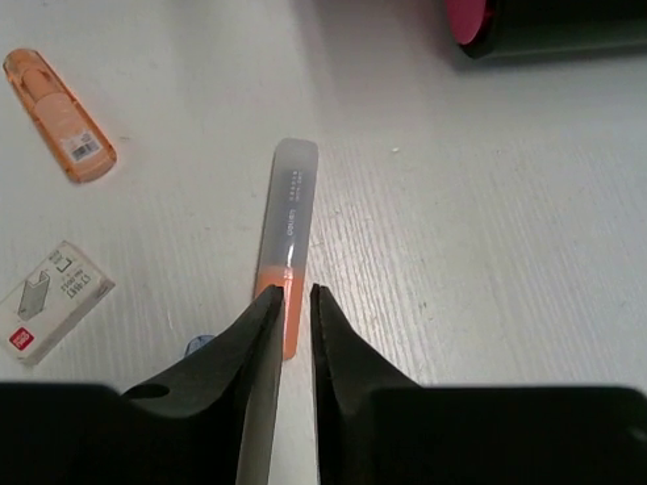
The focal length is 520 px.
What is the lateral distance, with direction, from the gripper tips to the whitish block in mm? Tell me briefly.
125 millimeters left, approximately.
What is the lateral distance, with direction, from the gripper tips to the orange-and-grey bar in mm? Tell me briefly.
10 millimeters left, approximately.
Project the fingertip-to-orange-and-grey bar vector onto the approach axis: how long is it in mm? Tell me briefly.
109 millimeters or so.
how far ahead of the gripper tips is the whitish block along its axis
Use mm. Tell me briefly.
Around 49 millimeters to go.
